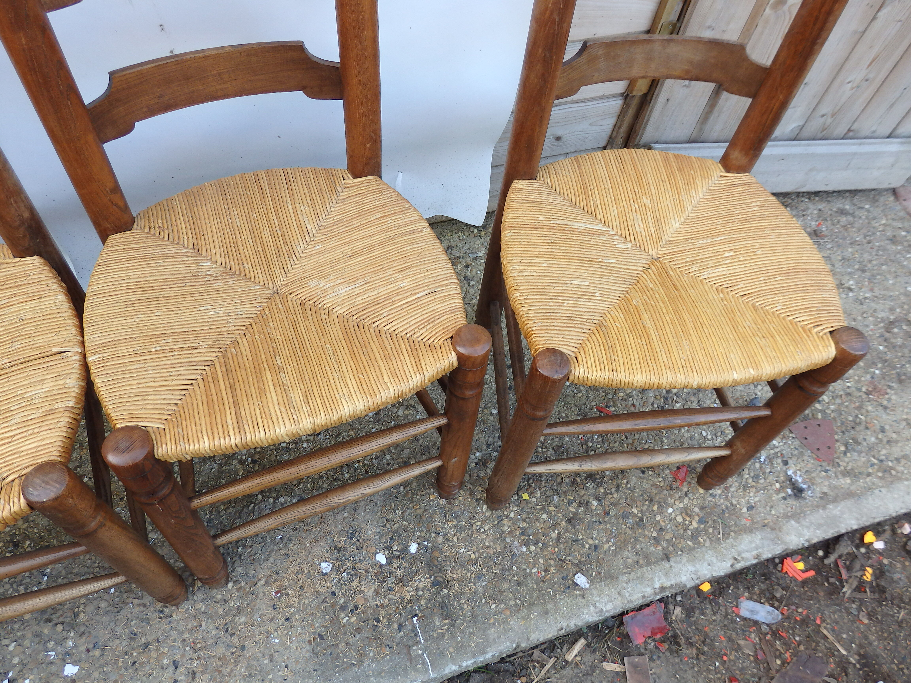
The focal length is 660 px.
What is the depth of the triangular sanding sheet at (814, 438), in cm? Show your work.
Endpoints: (789, 428), (834, 429)
True size ≈ 8.5 cm
Apparent size = √((834 - 789)² + (429 - 428)²) = 45 px
Distance from the camera = focal length × true size / apparent size = 660 × 8.5 / 45 = 124.7 cm
